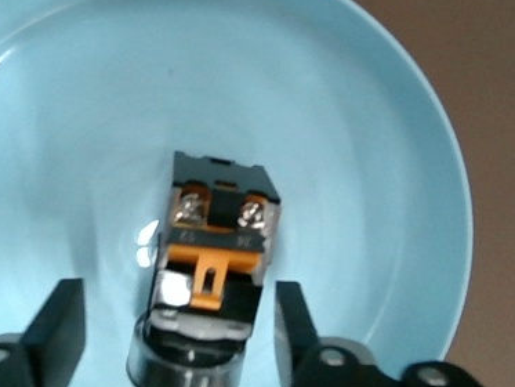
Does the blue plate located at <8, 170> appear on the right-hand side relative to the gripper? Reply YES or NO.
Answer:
NO.
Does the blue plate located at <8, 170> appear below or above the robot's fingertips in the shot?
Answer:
Above.
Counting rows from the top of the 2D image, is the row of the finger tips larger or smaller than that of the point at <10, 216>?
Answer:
Larger.
